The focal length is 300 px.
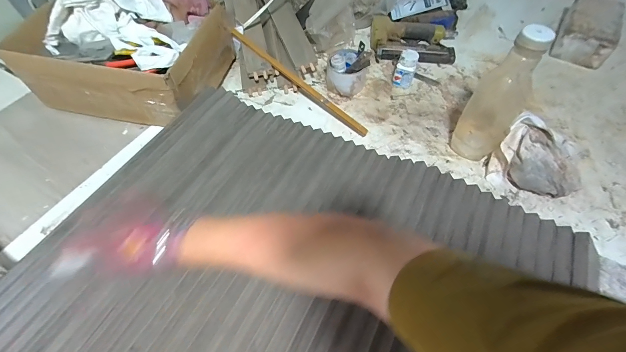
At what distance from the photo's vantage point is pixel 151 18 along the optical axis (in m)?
0.600

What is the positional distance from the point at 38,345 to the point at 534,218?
0.627m

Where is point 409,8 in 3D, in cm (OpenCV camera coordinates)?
(25.3, -43.7, 78.8)

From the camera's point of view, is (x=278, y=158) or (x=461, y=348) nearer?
(x=461, y=348)

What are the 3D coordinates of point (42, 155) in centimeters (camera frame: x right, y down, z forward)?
(-48.4, -3.6, 55.1)

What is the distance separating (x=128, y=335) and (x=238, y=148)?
10.99 inches

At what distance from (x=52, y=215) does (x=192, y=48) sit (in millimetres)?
350

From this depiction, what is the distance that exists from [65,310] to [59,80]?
1.300 feet

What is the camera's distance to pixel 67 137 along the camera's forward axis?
0.571 m

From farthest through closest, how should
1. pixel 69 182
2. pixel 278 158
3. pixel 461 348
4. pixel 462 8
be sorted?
pixel 462 8 → pixel 69 182 → pixel 278 158 → pixel 461 348

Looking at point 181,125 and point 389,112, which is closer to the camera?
point 181,125

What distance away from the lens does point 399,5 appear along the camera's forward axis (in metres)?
0.790

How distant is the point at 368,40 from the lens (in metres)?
0.772

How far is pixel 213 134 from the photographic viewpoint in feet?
1.655

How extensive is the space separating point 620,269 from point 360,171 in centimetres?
38.7

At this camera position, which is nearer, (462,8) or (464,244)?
(464,244)

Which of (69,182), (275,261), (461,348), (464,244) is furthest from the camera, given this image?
(69,182)

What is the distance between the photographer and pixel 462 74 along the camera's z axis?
0.706 meters

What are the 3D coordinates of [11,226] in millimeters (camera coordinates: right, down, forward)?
(-462, 78, 472)

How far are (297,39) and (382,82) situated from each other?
0.210 metres

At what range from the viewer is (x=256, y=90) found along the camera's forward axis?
2.131 ft

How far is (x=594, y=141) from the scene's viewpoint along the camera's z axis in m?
0.559

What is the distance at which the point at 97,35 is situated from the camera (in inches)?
22.72
